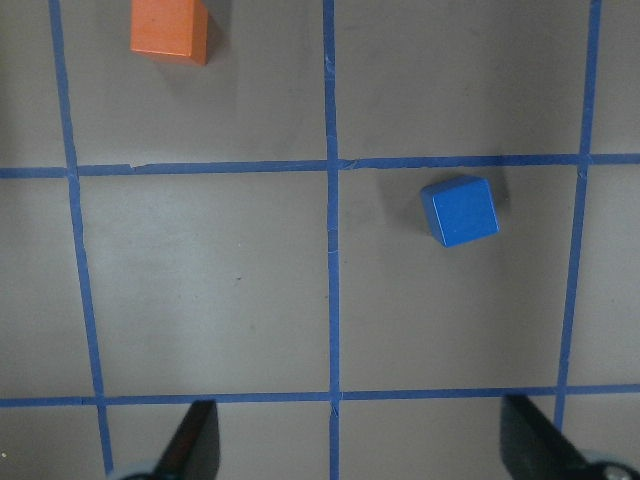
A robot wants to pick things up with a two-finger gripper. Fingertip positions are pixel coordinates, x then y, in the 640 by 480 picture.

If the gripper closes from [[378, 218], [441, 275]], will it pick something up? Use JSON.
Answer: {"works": false, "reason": "misses"}

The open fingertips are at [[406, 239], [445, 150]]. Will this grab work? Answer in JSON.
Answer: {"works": false, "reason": "slips"}

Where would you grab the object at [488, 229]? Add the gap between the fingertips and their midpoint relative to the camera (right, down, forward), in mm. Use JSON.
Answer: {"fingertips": [[434, 251], [477, 164]], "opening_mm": 87, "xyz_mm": [122, -28, 425]}

